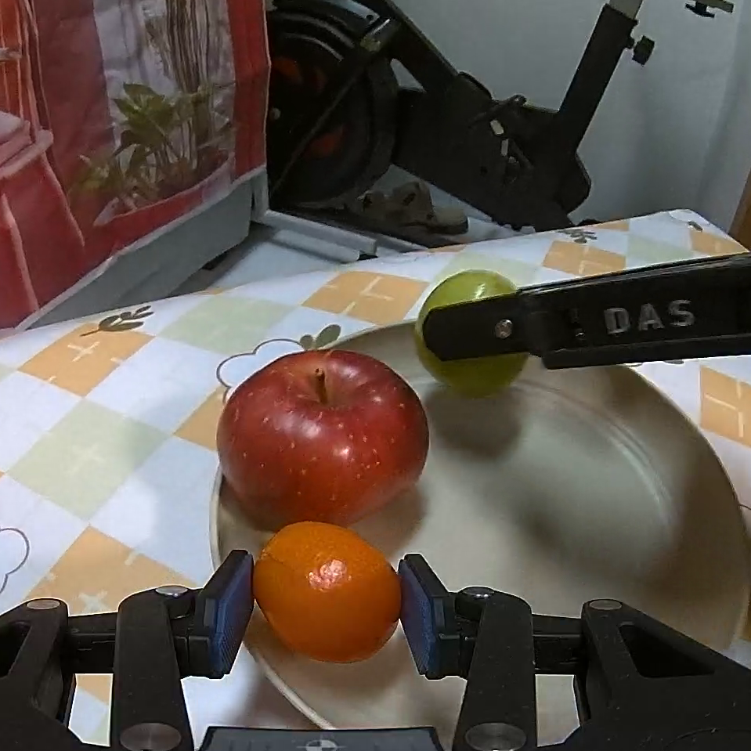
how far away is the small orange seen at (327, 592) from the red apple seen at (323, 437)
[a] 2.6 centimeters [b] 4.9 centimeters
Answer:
[b] 4.9 centimeters
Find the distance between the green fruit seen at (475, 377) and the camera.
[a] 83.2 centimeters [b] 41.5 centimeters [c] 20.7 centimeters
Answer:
[c] 20.7 centimeters
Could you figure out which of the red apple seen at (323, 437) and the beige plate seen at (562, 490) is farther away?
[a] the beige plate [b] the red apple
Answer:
[a] the beige plate
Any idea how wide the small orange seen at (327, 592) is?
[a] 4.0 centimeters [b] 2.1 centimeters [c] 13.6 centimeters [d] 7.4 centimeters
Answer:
[a] 4.0 centimeters
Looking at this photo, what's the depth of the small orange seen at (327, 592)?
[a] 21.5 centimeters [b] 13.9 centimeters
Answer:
[b] 13.9 centimeters
